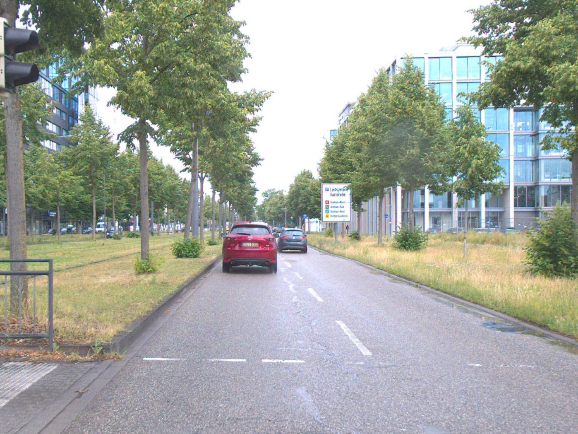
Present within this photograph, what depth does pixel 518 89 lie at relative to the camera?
1819cm

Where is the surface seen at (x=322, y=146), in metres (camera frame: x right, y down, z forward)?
(2.88, -5.86, 58.80)

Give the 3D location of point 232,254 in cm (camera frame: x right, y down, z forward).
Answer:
(-178, 113, 2112)

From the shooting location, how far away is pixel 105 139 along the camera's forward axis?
57289mm

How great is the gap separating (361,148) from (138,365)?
138 ft

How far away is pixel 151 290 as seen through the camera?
13.6 m

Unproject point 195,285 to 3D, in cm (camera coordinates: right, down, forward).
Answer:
(-238, 166, 1678)

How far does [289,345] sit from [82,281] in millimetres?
9194

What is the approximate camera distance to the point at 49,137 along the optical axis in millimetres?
38622

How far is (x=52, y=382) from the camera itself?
6275mm

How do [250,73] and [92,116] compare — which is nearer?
[250,73]

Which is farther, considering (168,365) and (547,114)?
(547,114)

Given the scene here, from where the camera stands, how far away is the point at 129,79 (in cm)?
1694

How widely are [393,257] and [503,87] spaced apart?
1047 cm

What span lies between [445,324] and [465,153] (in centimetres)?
1781

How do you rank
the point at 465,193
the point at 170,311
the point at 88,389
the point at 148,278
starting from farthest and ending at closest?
the point at 465,193 → the point at 148,278 → the point at 170,311 → the point at 88,389

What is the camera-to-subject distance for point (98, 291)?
13.4 metres

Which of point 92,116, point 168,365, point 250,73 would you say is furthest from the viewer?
point 92,116

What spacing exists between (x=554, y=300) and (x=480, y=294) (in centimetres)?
234

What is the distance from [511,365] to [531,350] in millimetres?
1204

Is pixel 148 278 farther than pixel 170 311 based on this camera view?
Yes

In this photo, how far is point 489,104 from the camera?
1822cm

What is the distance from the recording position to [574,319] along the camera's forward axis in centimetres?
1052
